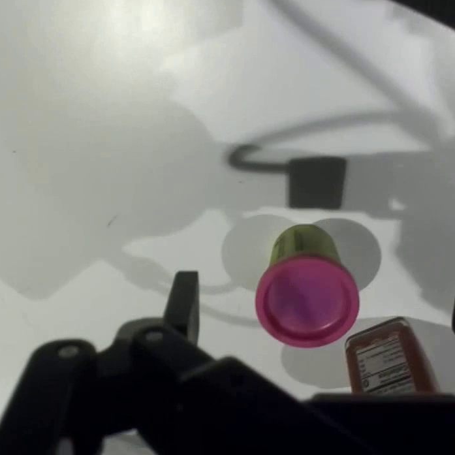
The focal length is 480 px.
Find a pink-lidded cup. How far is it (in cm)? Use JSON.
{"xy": [307, 301], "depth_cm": 23.9}
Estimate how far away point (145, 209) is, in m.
0.28
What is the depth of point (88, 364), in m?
0.10
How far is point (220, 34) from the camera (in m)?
0.24
